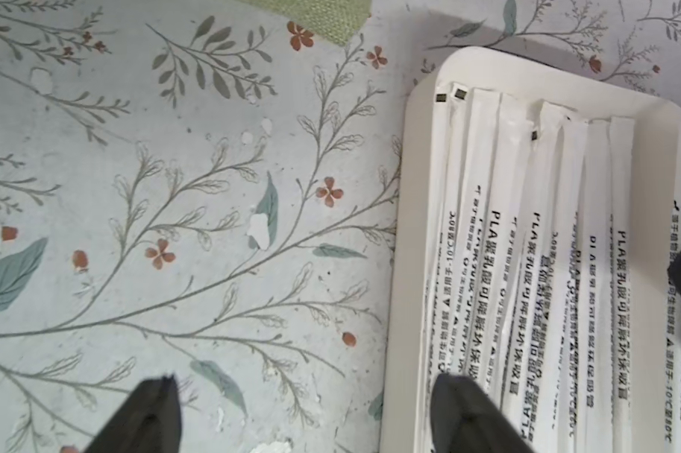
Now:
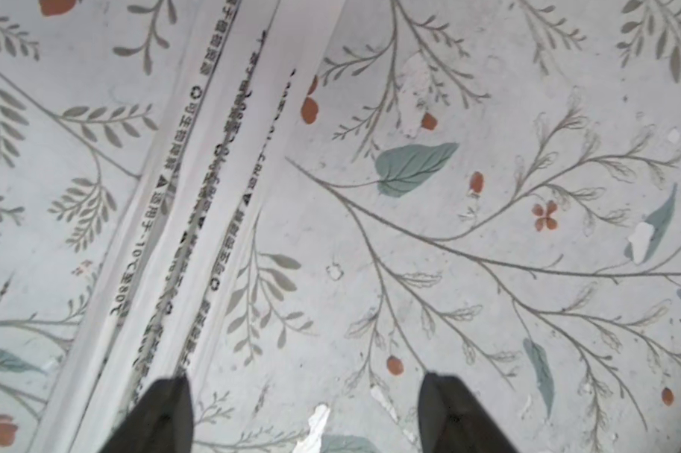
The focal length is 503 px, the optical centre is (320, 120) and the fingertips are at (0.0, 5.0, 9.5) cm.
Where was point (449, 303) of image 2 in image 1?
[100, 371]
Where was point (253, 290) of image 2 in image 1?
out of view
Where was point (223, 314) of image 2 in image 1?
out of view
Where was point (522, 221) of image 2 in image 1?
[140, 268]
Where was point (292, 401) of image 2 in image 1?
out of view
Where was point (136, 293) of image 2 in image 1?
out of view
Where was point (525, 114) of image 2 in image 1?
[101, 183]
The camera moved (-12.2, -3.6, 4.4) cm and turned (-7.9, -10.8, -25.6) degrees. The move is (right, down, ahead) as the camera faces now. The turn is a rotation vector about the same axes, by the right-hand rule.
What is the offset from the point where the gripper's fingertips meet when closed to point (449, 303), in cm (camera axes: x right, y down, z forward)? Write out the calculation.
In image 1: (100, 371)
Lens distortion: small
With the camera's turn undone = (100, 371) rotated by (7.9, 10.8, 25.6) degrees = (149, 192)
Parallax in x = 149 − 449 = -300 px
Pixels from centre = 149 − 320 = -171 px
Depth = (focal length × move right − pixels from centre × move ahead) / parallax = (503 × (-12.2) − (-171) × 4.4) / (-300) = (-6136.6 − (-752.4)) / (-300) = -5384.2 / (-300) = 17.9 cm
Right of the camera ≈ 4.6 cm
Down from the camera ≈ 6.2 cm
Offset = (right, down, depth) − fingertips = (4.6, 6.2, 17.9) − (0.0, 5.0, 9.5) = (4.6, 1.2, 8.4) cm
Between the fingers? no
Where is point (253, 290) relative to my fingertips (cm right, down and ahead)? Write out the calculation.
In image 1: out of view, so can't triangulate
Estimated depth ≈ 16.9 cm
Right of the camera ≈ -2.3 cm
Down from the camera ≈ 5.4 cm
Offset = (right, down, depth) − fingertips = (-2.3, 5.4, 16.9) − (0.0, 5.0, 9.5) = (-2.3, 0.4, 7.4) cm
Between the fingers? no
